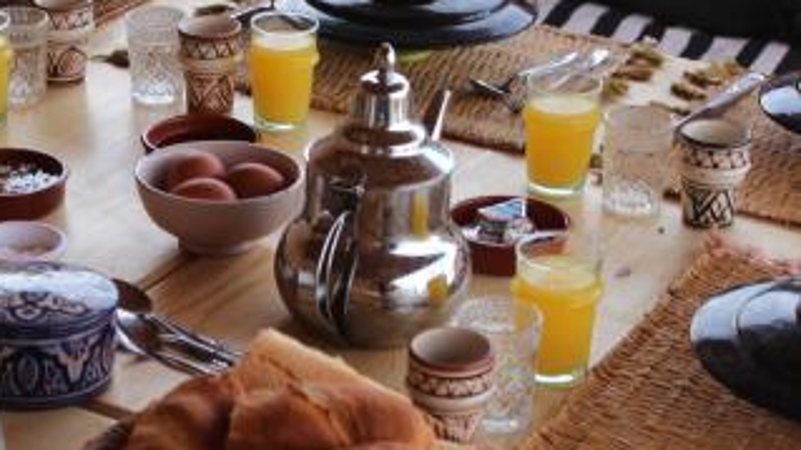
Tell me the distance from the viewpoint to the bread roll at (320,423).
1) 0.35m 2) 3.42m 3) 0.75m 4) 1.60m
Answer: 4)
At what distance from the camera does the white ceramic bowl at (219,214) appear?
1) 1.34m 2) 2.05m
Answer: 2)
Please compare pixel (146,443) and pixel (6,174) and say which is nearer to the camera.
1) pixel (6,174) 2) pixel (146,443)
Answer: 2)
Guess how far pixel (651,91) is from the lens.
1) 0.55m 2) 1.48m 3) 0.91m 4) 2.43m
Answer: 4)
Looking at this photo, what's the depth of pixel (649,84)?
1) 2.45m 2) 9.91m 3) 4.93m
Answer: 1)
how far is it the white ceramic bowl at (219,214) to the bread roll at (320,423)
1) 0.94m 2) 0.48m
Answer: 2)
